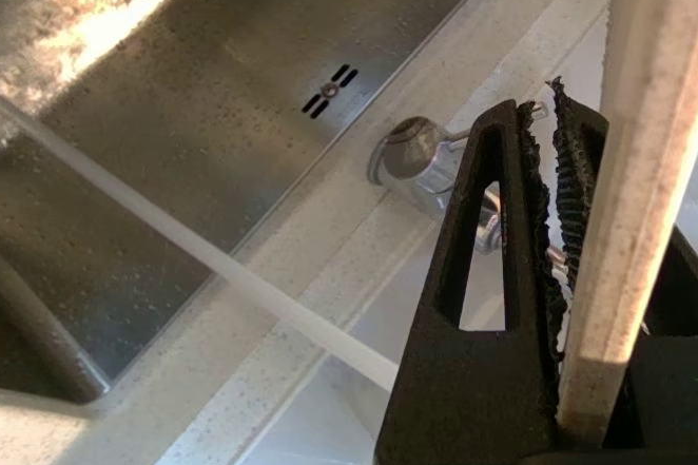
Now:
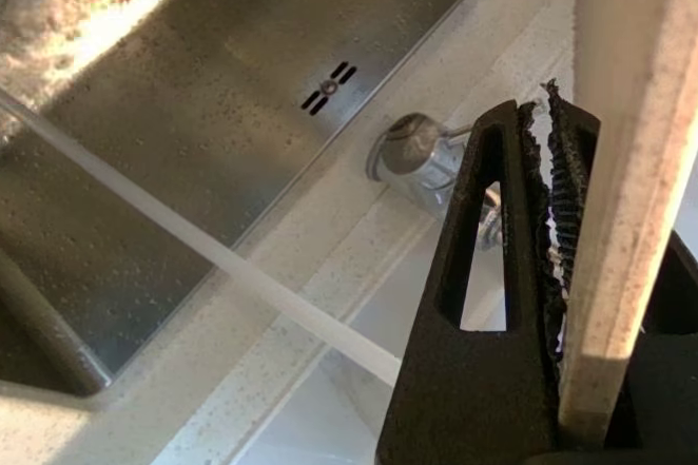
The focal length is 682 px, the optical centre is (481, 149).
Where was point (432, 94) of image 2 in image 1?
[434, 97]
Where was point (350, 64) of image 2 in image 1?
[351, 67]
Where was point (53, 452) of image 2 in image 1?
[50, 460]
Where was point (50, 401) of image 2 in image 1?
[47, 408]
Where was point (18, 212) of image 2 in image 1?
[16, 216]
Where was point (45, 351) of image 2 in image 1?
[43, 358]
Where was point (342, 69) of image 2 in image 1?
[343, 71]
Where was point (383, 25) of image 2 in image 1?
[384, 28]
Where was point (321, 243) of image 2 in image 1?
[321, 247]
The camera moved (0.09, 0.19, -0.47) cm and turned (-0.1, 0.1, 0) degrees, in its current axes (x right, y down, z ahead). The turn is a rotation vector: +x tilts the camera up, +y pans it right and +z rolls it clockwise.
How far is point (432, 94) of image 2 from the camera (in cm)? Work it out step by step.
In image 1: (434, 97)
Lens distortion: small
Corrected for the turn = (434, 97) rotated by (0.1, -0.1, 0) degrees = (433, 96)
Parallax in y = 96 - 94 = 2 px, too small to triangulate
Depth ≈ 57.8 cm
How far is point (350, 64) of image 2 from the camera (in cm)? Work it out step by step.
In image 1: (351, 67)
Lens distortion: small
Corrected for the turn = (351, 67) rotated by (0.1, -0.1, 0) degrees = (350, 66)
Parallax in y = 66 - 64 = 2 px, too small to triangulate
Depth ≈ 53.6 cm
